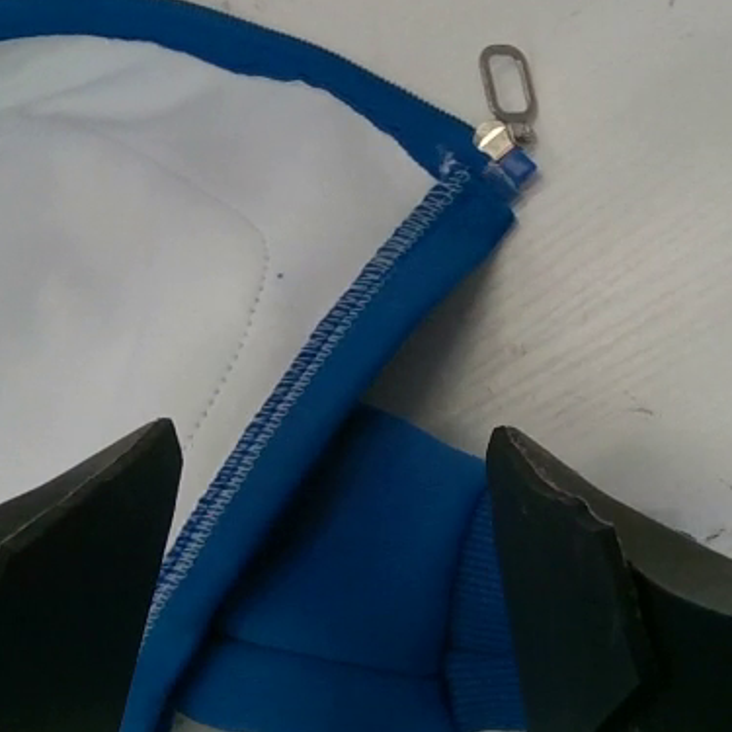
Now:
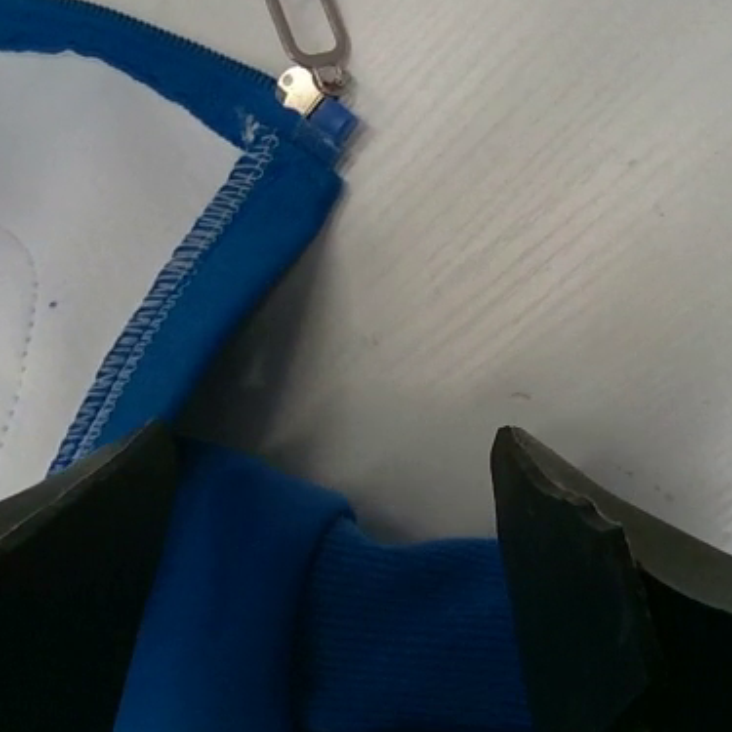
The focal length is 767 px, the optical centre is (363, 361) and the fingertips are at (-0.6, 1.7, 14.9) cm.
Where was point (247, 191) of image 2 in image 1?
[437, 213]
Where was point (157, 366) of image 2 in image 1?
[359, 336]
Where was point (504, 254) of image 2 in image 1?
[646, 293]
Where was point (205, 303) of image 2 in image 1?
[400, 294]
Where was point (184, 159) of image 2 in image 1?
[389, 179]
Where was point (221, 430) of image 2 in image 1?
[399, 401]
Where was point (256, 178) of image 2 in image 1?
[446, 203]
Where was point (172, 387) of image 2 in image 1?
[369, 357]
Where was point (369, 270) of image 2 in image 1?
[528, 291]
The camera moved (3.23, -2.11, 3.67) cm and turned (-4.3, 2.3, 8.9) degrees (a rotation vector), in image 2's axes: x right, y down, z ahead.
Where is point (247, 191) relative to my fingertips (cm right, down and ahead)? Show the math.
Match in image 1: (437, 213)
Lens distortion: small
Corrected for the turn = (437, 213) rotated by (4.3, -2.3, -8.9) degrees = (379, 145)
Disparity in x = 379 − 247 = 132 px
Pixels from centre = 379 − 363 = 16 px
Depth = (focal length × move right − pixels from centre × move ahead) / disparity = (767 × 3.23 − 16 × 3.67) / 132 = (2477.41 − 58.72) / 132 = 2418.69 / 132 = 18.3 cm
Right of the camera = (x − centre x) × depth / focal length = (247 − 363) × 18.3 / 767 = -2.8 cm
Down from the camera = (y − centre y) × depth / focal length = (191 − 361) × 18.3 / 767 = -4.1 cm
Offset = (right, down, depth) − fingertips = (-2.8, -4.1, 18.3) − (-0.6, 1.7, 14.9) = (-2.2, -5.8, 3.4) cm
Would the fingertips close on that exact spot? no
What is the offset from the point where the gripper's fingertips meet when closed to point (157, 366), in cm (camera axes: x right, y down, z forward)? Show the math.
Match in image 1: (359, 336)
Lens distortion: small
Corrected for the turn = (359, 336) rotated by (4.3, -2.3, -8.9) degrees = (320, 282)
Disparity in x = 320 − 157 = 163 px
Pixels from centre = 320 − 363 = -43 px
Depth = (focal length × move right − pixels from centre × move ahead) / disparity = (767 × 3.23 − (-43) × 3.67) / 163 = (2477.41 − (-157.81)) / 163 = 2635.22 / 163 = 16.2 cm
Right of the camera = (x − centre x) × depth / focal length = (157 − 363) × 16.2 / 767 = -4.4 cm
Down from the camera = (y − centre y) × depth / focal length = (366 − 361) × 16.2 / 767 = 0.1 cm
Offset = (right, down, depth) − fingertips = (-4.4, 0.1, 16.2) − (-0.6, 1.7, 14.9) = (-3.8, -1.6, 1.3) cm
Would the fingertips close on that exact spot? no
